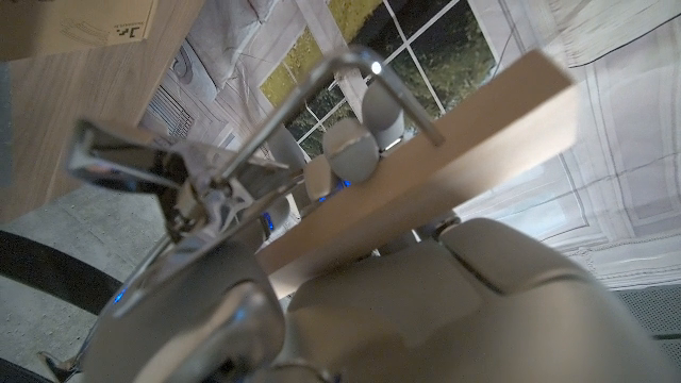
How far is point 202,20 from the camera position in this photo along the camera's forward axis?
453mm

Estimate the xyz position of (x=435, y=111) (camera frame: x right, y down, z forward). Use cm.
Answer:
(14.6, -11.5, 34.4)

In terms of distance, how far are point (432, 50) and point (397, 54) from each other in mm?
46

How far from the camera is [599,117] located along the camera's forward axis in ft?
1.031

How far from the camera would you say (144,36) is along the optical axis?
0.936ft

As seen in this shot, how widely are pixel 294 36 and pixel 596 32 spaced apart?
1.277 feet

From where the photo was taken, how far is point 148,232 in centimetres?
80.5

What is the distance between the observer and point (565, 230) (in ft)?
1.420

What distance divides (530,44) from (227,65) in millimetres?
502

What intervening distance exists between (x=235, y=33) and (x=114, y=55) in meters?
0.193

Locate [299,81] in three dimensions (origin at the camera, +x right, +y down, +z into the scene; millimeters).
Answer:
(-66, -197, 437)

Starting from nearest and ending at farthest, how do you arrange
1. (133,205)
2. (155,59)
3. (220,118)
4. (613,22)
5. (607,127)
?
(613,22) < (607,127) < (155,59) < (220,118) < (133,205)

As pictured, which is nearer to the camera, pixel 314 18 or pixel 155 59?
pixel 314 18

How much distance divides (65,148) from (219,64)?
364 millimetres

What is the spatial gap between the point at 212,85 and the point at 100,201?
561 millimetres

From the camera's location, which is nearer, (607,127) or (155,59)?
(607,127)

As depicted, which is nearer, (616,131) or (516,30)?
(516,30)

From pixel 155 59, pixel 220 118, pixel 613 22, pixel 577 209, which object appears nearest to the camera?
pixel 613 22

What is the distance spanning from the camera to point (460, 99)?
325mm

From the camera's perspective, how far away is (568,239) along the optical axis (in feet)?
1.458

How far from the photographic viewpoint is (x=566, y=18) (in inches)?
9.87

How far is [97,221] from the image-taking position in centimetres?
71.9

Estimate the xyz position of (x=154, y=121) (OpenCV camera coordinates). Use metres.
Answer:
(-0.489, -0.189, 0.642)
